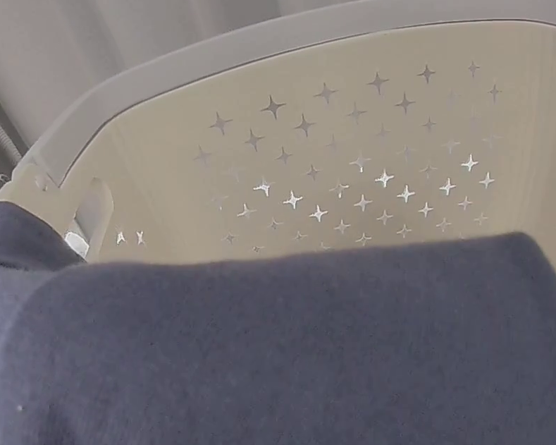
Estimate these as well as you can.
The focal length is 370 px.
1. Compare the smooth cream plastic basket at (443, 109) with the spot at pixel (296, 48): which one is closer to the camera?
The spot at pixel (296, 48)
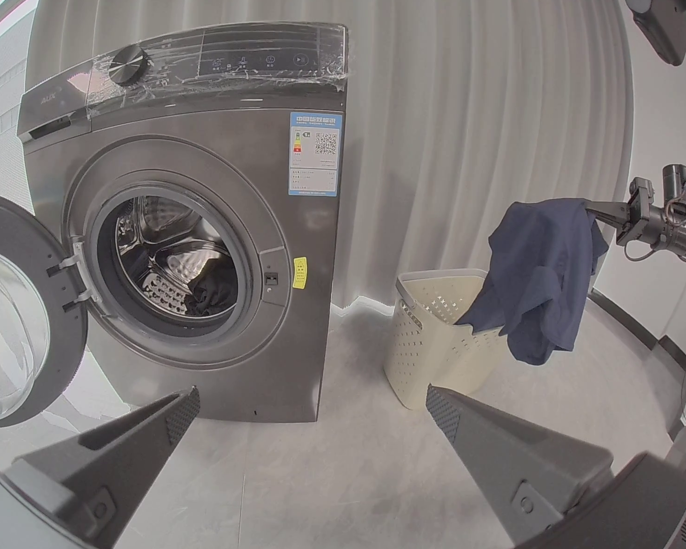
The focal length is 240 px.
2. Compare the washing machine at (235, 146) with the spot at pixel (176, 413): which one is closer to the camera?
The spot at pixel (176, 413)
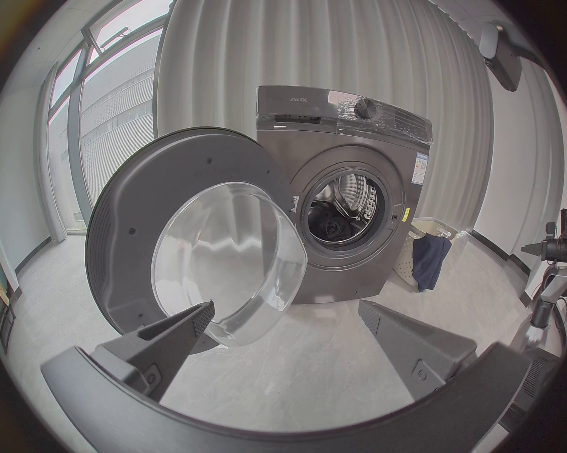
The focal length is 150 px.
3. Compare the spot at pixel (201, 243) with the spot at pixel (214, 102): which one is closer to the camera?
The spot at pixel (201, 243)
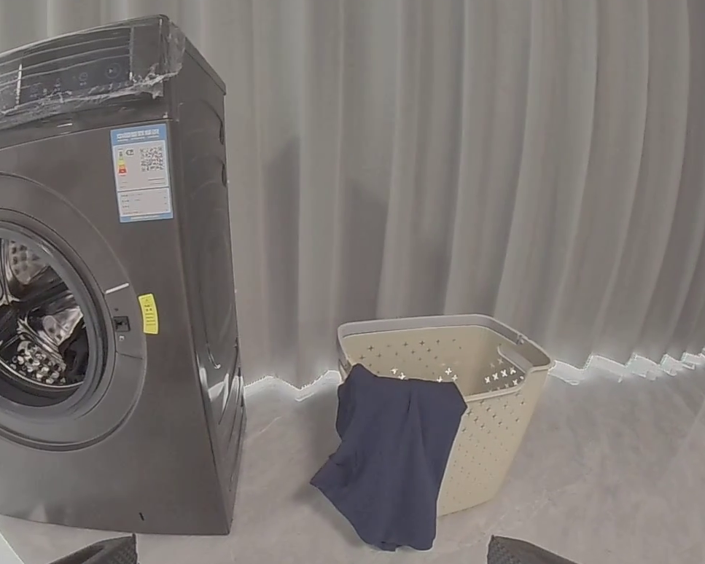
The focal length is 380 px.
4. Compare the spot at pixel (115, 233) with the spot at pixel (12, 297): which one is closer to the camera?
The spot at pixel (115, 233)
